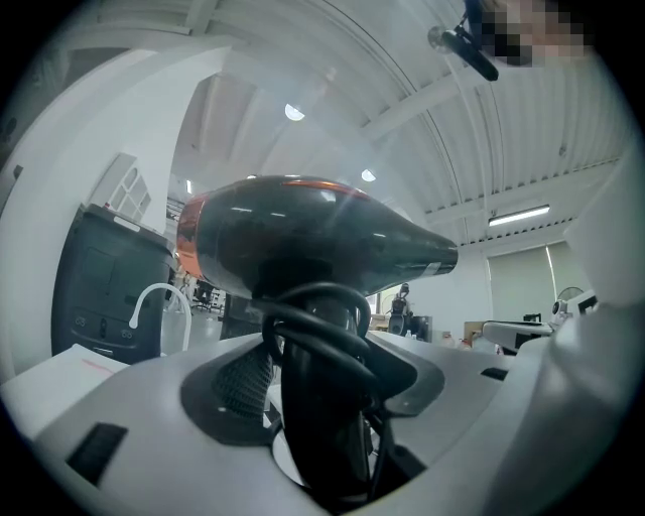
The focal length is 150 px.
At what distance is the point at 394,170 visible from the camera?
1589 millimetres

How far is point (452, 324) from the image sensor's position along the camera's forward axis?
278.5 centimetres

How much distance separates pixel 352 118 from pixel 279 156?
4771 mm

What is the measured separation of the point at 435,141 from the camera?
117.8 centimetres

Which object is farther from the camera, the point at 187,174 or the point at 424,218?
the point at 187,174

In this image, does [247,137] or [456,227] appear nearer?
[456,227]

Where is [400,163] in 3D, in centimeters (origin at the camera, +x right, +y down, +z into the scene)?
(97.8, -115.4, 155.7)

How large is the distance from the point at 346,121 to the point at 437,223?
2.244 metres

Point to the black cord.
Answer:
(320,334)

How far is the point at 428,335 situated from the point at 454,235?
2.340 meters

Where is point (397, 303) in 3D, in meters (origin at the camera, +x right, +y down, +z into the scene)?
(1.614, 0.966, 2.916)

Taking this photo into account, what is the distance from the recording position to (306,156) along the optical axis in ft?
15.956

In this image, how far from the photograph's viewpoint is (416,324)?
300.8 centimetres

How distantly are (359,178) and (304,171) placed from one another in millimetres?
2122

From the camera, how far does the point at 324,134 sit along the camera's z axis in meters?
4.002

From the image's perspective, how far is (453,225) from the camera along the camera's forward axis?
7.909 ft

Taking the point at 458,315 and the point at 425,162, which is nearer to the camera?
the point at 425,162

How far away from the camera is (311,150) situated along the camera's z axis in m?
4.616
